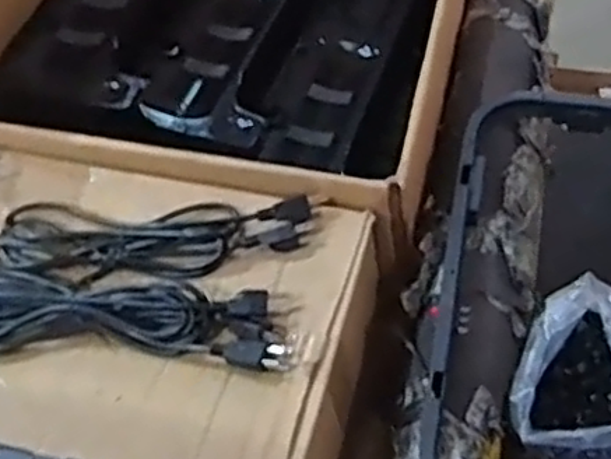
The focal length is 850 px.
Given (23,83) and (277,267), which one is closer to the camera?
(277,267)

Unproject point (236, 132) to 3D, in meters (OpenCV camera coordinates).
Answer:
(-0.074, -0.111, 0.991)

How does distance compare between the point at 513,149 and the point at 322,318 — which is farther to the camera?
the point at 513,149

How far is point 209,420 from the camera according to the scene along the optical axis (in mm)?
755

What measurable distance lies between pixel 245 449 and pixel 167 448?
66mm

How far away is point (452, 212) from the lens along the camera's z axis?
863 millimetres

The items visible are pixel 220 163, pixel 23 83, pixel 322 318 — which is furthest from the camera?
pixel 23 83

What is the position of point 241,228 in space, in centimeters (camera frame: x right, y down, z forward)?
(-5.9, -0.1, 84.7)

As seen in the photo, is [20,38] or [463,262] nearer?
[463,262]

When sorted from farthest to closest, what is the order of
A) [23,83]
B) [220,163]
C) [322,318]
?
1. [23,83]
2. [220,163]
3. [322,318]

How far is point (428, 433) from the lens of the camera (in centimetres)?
73.8

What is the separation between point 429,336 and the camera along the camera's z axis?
810 mm

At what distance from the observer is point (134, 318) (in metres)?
0.80

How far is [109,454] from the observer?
74.7 centimetres

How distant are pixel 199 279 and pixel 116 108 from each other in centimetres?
26.0

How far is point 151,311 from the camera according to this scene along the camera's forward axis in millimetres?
804

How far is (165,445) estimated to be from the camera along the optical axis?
0.75m

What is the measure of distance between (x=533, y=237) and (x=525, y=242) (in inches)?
0.51

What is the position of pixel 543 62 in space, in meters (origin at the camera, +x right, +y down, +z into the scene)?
(0.296, -0.209, 1.021)

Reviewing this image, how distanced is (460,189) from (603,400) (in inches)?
10.56

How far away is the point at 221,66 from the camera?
1051 mm

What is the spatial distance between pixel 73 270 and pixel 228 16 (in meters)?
0.41

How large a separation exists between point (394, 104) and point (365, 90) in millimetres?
48
